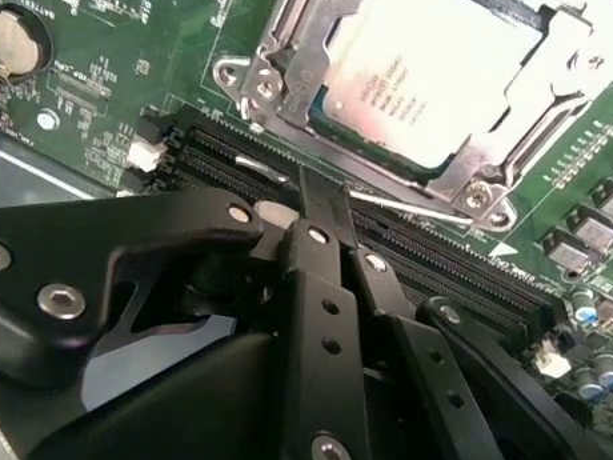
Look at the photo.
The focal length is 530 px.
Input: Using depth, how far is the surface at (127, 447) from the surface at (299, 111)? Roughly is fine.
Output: 112 millimeters
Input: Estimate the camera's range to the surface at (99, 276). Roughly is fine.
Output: 78 millimeters
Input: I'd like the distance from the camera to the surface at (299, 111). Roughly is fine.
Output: 154 millimeters
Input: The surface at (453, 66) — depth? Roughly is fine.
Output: 137 millimeters
